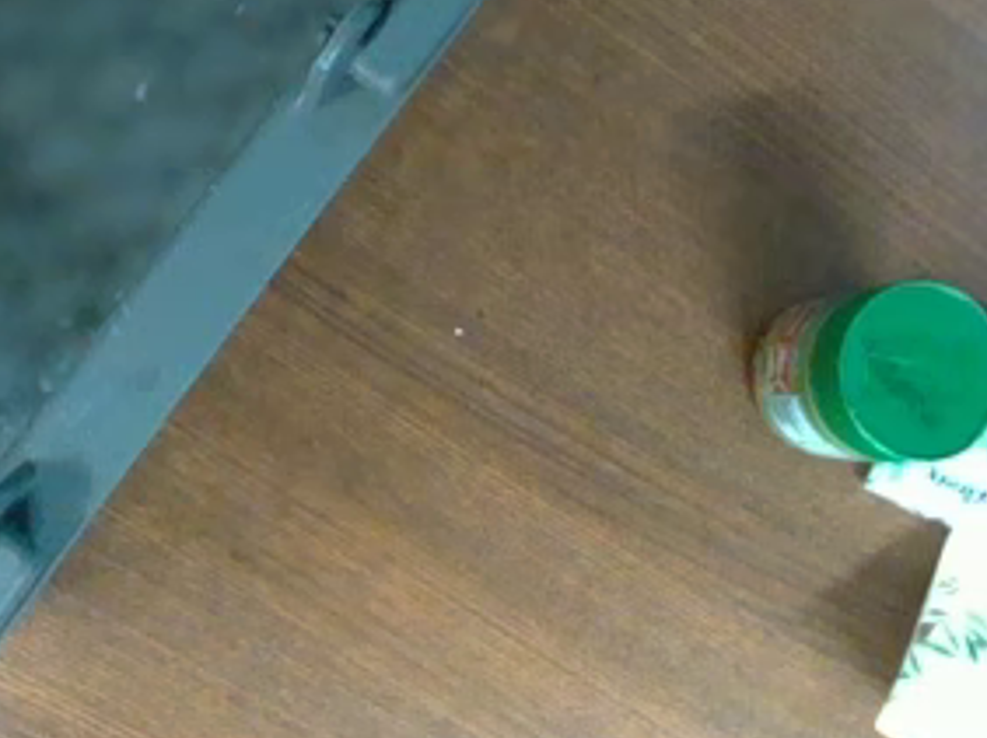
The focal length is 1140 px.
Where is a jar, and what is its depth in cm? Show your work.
Position in the image: (883, 369)
Endpoints: (882, 288), (882, 459)
Apparent size = 459 - 288 = 171 px
Actual size ~ 6.1 cm
Depth = focal length * actual size / apparent size = 1140 * 6.1 / 171 = 40.7 cm
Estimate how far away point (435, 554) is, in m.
0.462
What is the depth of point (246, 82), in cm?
45.7
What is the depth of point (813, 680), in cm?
48.4
